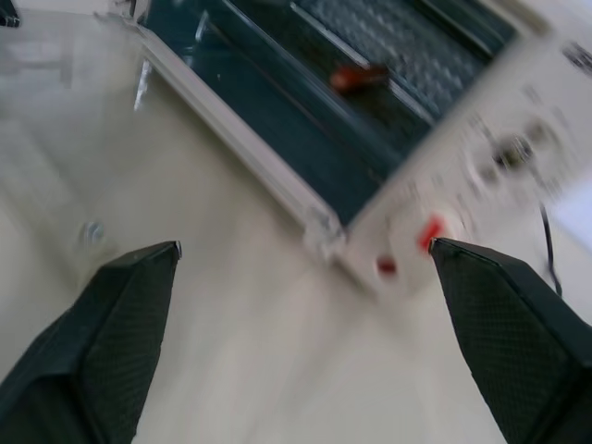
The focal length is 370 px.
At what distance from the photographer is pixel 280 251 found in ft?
0.84

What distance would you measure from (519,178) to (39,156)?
27.5 centimetres

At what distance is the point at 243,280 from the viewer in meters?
0.23

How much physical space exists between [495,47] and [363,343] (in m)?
0.18

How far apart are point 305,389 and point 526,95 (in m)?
0.18

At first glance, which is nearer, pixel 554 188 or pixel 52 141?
pixel 554 188

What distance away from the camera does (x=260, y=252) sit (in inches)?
9.79

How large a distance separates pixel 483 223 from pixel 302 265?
117 millimetres

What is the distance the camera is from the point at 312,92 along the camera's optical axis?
0.33 m

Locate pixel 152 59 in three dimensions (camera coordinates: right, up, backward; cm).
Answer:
(-10.5, 12.2, -27.3)

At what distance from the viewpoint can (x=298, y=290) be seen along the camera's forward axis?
0.786 feet

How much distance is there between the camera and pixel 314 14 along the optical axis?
329 mm

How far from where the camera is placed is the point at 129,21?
10.39 inches

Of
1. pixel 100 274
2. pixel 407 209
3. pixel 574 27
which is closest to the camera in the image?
pixel 100 274

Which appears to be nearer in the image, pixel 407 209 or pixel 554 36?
pixel 554 36

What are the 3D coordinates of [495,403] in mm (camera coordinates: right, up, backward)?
(41, -37, -73)

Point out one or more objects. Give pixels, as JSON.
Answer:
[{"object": "red sausage", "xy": [361, 76]}, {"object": "ribbed sausage tray", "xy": [407, 42]}]

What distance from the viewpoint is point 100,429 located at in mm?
61
